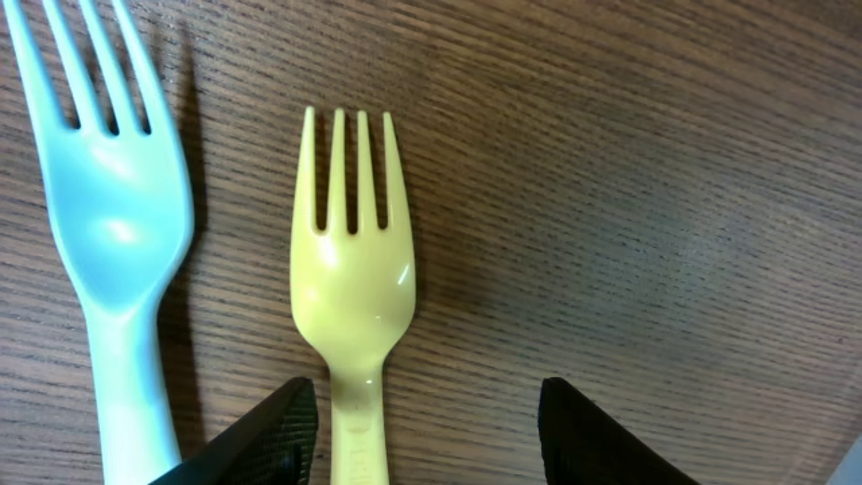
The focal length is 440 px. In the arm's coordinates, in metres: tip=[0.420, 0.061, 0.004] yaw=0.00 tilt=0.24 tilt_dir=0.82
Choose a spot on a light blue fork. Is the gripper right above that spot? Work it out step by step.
Light blue fork: pixel (117, 190)
Where the gripper would land: (417, 358)
Gap right in the image ≈ -0.058 m
Gap up in the image ≈ 0.045 m
Image right, in the arm's axes = (cos(yaw), sin(yaw)) = (cos(0.00), sin(0.00)) = (1.000, 0.000)
Image up, in the arm's axes = (-sin(yaw), cos(yaw)) = (0.000, 1.000)
Move = gap right × image right + gap up × image up = -0.058 × (1.000, 0.000) + 0.045 × (0.000, 1.000) = (-0.058, 0.045) m
Goal = tip + move = (0.420, 0.061) + (-0.058, 0.045) = (0.362, 0.106) m
Distance to move = √((-0.058)² + 0.045²) = 0.073 m
Lined up (within 0.02 m)? 0.073 ≥ 0.02, so no
